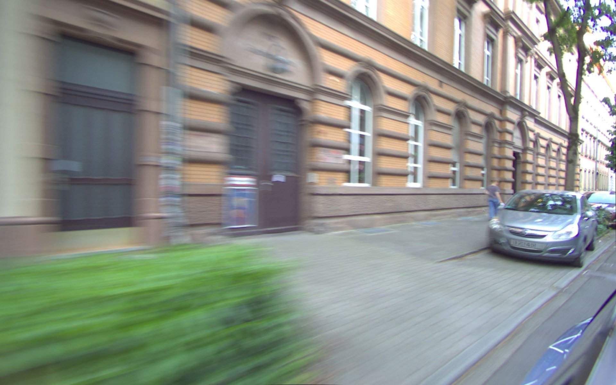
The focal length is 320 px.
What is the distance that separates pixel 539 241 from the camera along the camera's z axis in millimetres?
6199

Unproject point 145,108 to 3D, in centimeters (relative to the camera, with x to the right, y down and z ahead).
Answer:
(-273, -133, 549)

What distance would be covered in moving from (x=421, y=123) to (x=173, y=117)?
946 cm

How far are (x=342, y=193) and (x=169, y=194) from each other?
4.62 meters

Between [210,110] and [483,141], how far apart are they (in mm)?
13840

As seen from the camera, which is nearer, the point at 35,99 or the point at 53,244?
the point at 35,99

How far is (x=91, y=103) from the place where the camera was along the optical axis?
5163 millimetres

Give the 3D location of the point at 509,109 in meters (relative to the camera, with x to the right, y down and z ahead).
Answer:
(10.63, -3.95, 16.46)

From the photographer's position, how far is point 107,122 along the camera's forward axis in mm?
5350

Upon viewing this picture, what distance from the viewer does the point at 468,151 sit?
1406cm

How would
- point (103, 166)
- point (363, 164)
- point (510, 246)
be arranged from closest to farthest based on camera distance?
1. point (103, 166)
2. point (510, 246)
3. point (363, 164)

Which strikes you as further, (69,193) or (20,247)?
(69,193)

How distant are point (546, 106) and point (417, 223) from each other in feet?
61.1

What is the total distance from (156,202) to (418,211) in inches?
345

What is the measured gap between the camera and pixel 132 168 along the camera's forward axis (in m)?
5.58

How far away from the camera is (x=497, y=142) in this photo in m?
16.1

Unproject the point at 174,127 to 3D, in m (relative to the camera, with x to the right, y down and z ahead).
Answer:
(-2.37, -1.08, 5.81)

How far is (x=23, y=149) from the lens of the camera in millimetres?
4515

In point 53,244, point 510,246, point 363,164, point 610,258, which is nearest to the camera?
point 53,244

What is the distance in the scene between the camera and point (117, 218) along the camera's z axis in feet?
17.9

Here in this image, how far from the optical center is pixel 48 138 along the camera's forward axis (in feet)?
15.8

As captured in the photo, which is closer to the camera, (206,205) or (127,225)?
(127,225)

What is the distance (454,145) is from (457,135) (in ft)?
1.87
